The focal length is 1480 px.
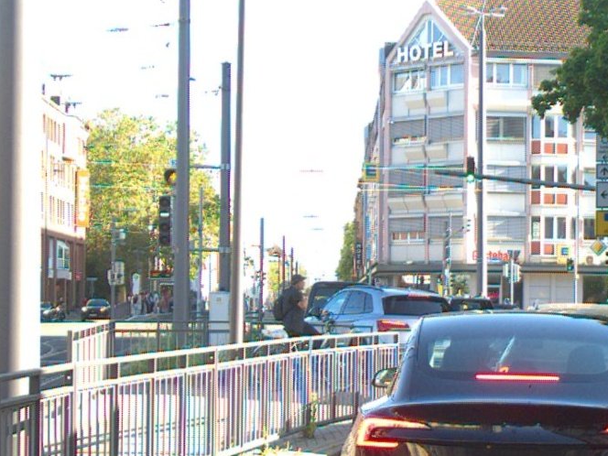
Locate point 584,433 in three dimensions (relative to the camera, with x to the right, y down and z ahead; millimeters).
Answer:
(1297, 904, 6728)

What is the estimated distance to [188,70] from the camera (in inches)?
1038

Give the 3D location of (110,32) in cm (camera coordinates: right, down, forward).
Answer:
(-337, -325, 2643)

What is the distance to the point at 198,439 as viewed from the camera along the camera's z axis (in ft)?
36.7

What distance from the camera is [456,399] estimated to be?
691 cm

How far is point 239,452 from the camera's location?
481 inches

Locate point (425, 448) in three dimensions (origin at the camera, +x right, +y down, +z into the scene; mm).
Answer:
(573, 988, 6914)

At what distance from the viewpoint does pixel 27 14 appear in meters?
9.88

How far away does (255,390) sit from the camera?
12.6 m

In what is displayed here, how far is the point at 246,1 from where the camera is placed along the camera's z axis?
43.0ft

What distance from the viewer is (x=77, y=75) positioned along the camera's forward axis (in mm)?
30216

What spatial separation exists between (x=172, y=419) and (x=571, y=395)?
14.7ft

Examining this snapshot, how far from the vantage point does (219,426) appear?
11.7 meters
